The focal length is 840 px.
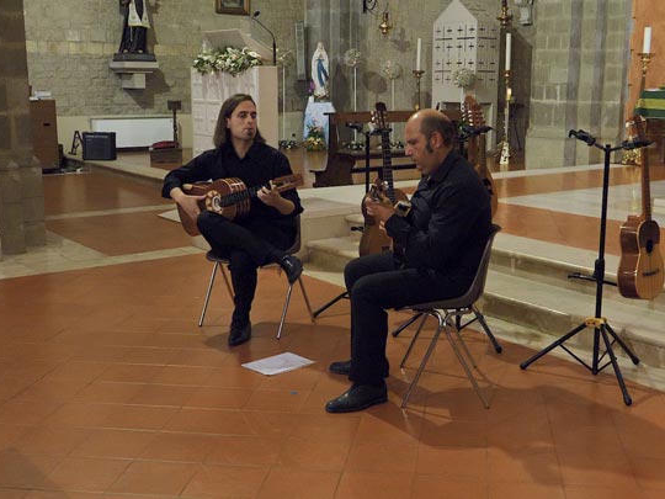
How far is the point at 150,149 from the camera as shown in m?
14.1

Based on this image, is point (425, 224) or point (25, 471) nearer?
point (25, 471)

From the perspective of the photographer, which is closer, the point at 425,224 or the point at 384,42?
the point at 425,224

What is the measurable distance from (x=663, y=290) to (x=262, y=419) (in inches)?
95.5

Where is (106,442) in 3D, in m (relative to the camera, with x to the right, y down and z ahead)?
(-0.92, 0.79, 3.45)

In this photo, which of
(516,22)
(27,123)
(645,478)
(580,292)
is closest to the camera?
(645,478)

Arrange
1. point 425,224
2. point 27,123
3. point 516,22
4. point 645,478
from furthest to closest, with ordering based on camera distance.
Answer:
point 516,22, point 27,123, point 425,224, point 645,478

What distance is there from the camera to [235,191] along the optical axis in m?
4.63

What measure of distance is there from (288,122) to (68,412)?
1391cm

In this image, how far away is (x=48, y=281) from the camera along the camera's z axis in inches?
243

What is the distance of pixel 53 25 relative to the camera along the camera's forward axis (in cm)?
1485

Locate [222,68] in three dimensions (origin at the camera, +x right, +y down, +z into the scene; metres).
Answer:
(-1.38, -2.27, 10.59)

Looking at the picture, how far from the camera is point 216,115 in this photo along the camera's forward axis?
36.4 ft

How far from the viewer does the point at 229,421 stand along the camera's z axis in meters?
3.66

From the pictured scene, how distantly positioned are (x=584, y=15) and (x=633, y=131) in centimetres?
814

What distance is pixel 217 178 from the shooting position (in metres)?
4.96

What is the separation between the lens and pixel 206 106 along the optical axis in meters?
11.3

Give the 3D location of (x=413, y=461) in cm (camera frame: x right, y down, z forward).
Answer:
(31, 82, 325)

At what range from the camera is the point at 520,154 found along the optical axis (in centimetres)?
1462

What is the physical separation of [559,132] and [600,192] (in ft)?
11.9

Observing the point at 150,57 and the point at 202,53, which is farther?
the point at 150,57

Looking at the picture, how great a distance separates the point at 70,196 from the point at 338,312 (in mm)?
6309

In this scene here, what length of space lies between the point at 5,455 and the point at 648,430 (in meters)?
2.64
